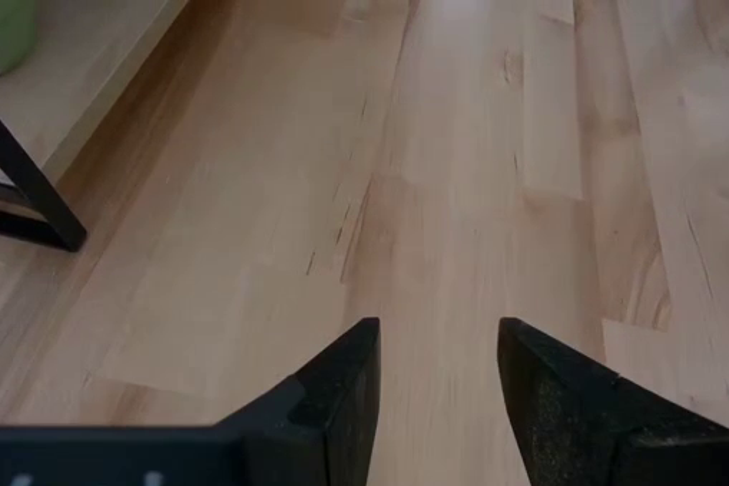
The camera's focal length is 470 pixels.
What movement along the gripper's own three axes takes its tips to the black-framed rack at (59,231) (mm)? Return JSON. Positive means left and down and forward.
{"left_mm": 155, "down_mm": -2, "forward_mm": 88}
